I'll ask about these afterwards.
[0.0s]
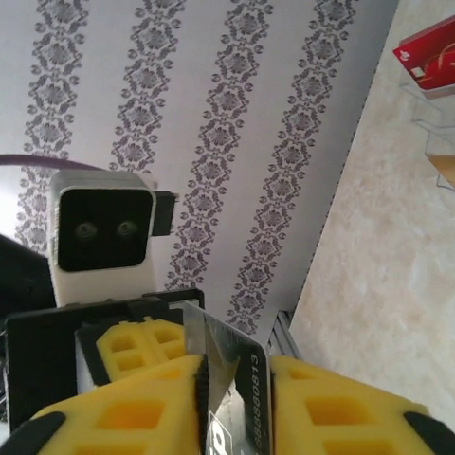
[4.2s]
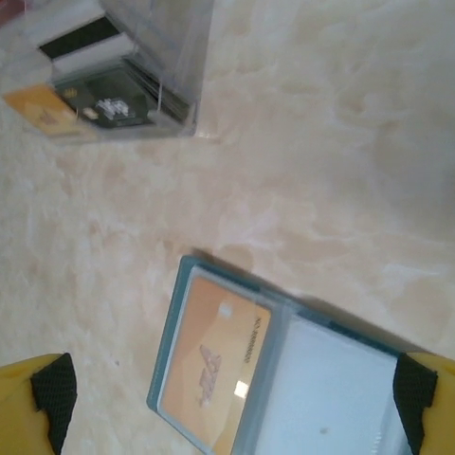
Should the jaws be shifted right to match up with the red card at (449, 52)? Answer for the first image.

yes

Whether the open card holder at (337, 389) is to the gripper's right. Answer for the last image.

yes

